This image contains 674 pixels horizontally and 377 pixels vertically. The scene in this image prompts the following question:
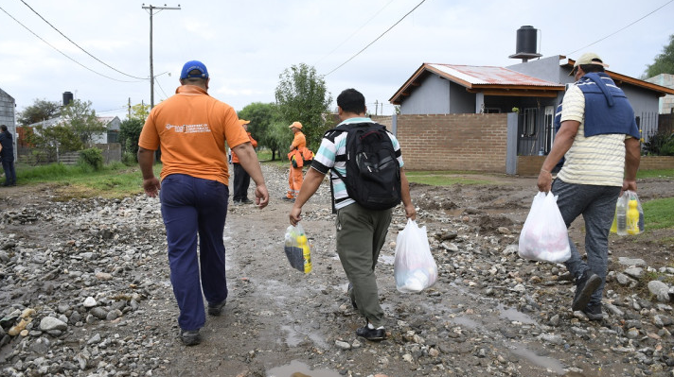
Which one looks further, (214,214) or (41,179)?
(41,179)

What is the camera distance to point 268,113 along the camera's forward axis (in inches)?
1920

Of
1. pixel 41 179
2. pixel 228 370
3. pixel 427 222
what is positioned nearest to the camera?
pixel 228 370

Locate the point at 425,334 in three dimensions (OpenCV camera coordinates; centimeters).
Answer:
(66, 109, 399)

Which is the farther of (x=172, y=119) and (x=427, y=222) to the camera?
(x=427, y=222)

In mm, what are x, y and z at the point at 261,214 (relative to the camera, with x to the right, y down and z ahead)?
(-1428, 485, 10115)

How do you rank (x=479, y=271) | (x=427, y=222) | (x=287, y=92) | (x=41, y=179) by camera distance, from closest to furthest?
1. (x=479, y=271)
2. (x=427, y=222)
3. (x=41, y=179)
4. (x=287, y=92)

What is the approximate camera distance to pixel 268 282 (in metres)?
5.40

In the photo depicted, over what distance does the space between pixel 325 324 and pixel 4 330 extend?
2.43 metres

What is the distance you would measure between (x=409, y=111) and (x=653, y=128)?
10.5m

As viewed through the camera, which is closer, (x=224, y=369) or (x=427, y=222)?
(x=224, y=369)

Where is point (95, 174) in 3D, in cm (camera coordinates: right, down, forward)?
(-980, -58, 2167)

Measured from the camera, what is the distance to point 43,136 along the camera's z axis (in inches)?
1023

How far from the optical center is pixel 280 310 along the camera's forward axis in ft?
15.0

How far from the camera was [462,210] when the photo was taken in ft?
33.9

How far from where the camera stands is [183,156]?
151 inches

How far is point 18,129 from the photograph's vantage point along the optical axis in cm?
3931

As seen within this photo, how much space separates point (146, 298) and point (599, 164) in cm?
400

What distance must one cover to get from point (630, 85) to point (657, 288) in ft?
63.8

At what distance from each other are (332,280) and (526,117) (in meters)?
18.0

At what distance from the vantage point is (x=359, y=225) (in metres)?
3.83

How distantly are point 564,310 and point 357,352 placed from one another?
1.93m

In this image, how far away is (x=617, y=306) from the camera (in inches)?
176
